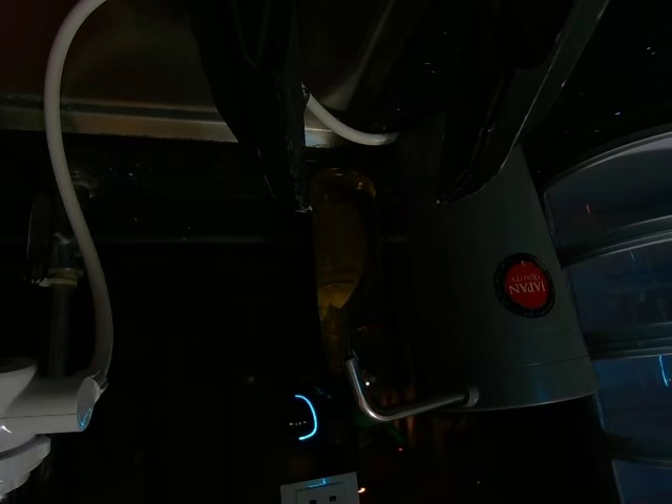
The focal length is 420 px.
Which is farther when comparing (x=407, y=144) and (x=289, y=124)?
(x=407, y=144)

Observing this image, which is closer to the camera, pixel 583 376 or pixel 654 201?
pixel 583 376

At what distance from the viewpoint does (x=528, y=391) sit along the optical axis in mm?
283

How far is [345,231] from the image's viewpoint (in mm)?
432

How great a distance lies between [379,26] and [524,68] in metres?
0.280

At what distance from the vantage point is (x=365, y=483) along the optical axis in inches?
16.77

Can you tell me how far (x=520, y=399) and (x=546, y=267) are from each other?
0.100 metres

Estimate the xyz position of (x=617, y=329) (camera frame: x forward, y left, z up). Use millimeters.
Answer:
(407, -284, -70)

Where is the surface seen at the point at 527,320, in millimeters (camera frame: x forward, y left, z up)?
(293, -138, -44)

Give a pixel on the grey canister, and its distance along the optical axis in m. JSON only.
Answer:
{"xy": [516, 305], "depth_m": 0.294}

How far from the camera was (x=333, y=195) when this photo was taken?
1.427ft

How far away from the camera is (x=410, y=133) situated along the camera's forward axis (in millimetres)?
362

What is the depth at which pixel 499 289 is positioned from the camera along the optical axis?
0.297 metres

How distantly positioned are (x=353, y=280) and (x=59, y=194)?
0.273 meters

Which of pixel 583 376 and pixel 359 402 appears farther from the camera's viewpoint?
pixel 583 376

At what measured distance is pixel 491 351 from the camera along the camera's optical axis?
0.953ft

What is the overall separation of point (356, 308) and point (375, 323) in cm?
2.5

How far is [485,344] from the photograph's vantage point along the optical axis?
0.293m
